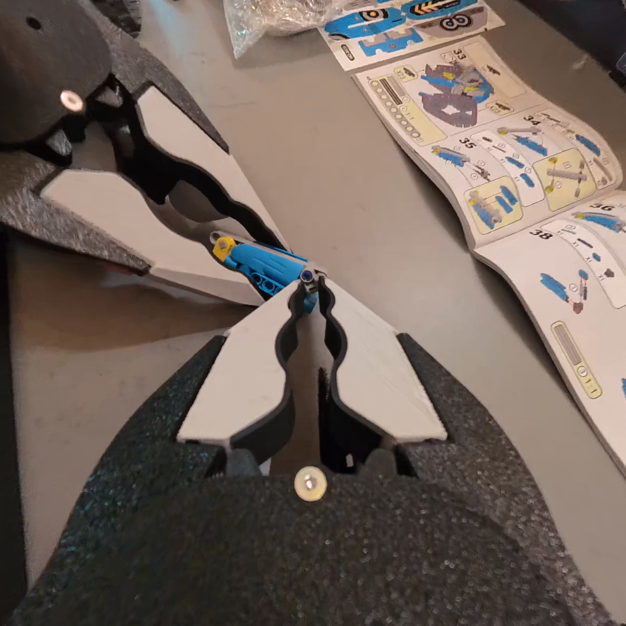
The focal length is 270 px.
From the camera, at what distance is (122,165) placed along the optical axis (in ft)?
0.467

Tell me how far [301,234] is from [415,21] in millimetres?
252

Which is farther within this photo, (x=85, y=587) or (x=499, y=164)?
(x=499, y=164)

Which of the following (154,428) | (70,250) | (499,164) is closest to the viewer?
(154,428)

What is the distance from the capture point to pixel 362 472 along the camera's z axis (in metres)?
0.058

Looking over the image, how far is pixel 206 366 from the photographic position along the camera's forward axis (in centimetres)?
8.3

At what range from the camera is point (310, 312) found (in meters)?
0.165

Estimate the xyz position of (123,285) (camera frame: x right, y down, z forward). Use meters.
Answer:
(-0.123, -0.018, 0.175)

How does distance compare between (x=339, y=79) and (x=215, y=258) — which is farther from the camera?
(x=339, y=79)

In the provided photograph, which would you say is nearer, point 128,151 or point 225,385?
point 225,385

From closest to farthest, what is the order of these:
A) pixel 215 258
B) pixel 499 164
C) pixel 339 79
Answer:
pixel 215 258 → pixel 499 164 → pixel 339 79

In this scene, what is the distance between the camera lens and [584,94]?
9.08 inches

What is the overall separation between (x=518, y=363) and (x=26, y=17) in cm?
26.9

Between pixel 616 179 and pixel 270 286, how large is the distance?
0.846 feet

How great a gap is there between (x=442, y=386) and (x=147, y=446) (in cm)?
7.6

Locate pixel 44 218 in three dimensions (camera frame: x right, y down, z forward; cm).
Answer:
(-9.3, -3.3, 9.4)

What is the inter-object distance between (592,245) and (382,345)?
0.184 m

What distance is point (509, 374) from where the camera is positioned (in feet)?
0.541

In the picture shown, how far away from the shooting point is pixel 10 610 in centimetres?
12.2

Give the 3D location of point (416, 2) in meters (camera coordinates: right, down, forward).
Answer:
(0.101, -0.303, 0.262)

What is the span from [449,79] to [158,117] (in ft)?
0.794

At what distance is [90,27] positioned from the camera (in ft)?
0.338

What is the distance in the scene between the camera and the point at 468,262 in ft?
0.608
